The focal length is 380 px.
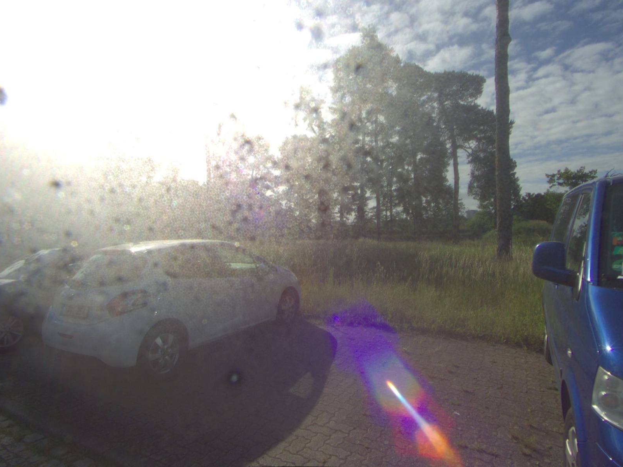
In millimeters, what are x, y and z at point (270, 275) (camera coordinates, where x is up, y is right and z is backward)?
(-630, -649, -5875)

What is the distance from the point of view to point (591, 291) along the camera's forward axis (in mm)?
2029

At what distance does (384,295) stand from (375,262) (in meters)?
3.70

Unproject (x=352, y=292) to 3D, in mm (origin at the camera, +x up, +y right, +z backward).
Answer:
(-1134, 828, -7712)

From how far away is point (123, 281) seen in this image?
393 centimetres

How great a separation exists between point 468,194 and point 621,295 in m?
45.9

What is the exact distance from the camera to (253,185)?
57.5 metres

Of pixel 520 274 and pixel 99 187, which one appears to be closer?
pixel 520 274

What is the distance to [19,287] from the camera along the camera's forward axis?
5290mm

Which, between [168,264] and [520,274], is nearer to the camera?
[168,264]

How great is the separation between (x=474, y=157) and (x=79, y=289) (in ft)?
153

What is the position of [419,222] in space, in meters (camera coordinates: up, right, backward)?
(1.25, 12.22, -44.41)

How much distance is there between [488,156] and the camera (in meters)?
44.6

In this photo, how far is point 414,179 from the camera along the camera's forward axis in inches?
2166

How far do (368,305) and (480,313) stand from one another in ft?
5.81

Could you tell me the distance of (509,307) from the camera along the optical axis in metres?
6.39

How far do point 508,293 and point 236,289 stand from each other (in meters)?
4.97

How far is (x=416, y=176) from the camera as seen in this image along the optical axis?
148ft

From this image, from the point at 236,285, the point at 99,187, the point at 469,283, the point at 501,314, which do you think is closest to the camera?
the point at 236,285

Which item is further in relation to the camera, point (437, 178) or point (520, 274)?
point (437, 178)

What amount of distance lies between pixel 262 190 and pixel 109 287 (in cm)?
5321

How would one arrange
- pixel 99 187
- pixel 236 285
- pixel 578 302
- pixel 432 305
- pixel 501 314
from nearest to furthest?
pixel 578 302
pixel 236 285
pixel 501 314
pixel 432 305
pixel 99 187

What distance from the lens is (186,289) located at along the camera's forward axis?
172 inches
